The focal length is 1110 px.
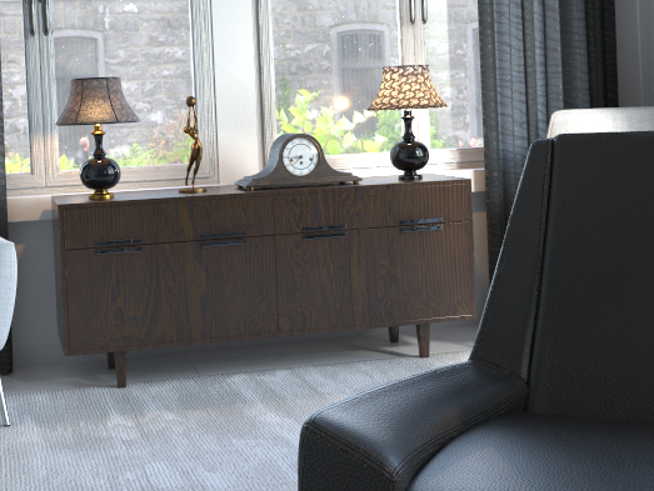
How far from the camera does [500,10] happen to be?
4189 mm

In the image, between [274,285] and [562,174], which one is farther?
[274,285]

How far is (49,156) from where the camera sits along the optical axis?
3.88 metres

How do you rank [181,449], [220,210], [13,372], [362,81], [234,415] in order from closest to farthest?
[181,449]
[234,415]
[220,210]
[13,372]
[362,81]

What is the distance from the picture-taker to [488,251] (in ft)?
14.1

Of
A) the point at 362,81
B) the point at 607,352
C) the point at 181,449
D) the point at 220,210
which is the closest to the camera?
the point at 607,352

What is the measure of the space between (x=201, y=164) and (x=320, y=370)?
0.88 m

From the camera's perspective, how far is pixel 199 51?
3.99 m

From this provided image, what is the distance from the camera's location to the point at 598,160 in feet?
6.84

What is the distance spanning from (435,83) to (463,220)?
71cm

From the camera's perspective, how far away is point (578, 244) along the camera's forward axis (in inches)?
80.7

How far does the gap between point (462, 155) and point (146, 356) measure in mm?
1428

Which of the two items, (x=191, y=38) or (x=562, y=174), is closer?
(x=562, y=174)

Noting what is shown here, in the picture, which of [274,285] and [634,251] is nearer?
[634,251]

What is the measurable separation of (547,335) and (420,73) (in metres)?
1.93

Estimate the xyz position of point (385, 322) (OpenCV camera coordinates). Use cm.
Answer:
(19, 26, 380)

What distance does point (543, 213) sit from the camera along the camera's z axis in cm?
209

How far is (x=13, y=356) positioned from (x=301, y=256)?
1.12 m

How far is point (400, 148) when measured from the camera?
3.86m

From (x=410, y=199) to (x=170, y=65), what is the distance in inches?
39.8

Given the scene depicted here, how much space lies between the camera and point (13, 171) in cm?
387

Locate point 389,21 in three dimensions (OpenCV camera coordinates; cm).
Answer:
(24, -86, 423)

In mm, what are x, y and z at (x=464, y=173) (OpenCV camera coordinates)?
(521, -279, 4283)
